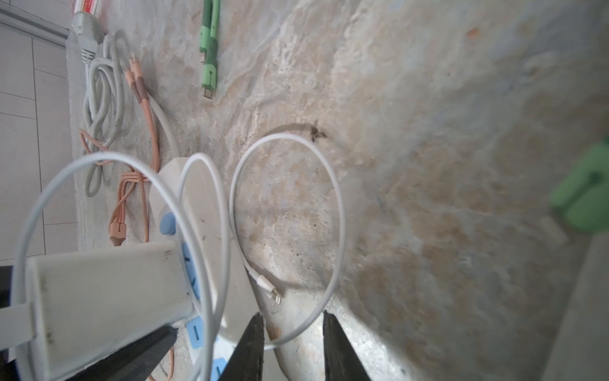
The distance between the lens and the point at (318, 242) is 11.1cm.
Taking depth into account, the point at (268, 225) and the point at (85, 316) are 8.9cm apart.
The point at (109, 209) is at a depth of 30.6cm.
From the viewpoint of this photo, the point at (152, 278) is 10.8cm away.
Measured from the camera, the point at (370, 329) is 9.6cm away.
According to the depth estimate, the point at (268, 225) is 13.0cm from the camera.
